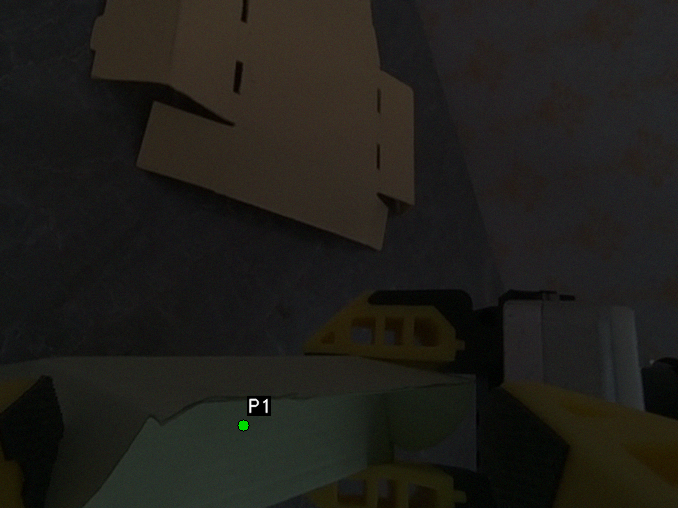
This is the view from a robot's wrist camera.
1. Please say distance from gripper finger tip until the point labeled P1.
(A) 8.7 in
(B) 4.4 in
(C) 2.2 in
(C)
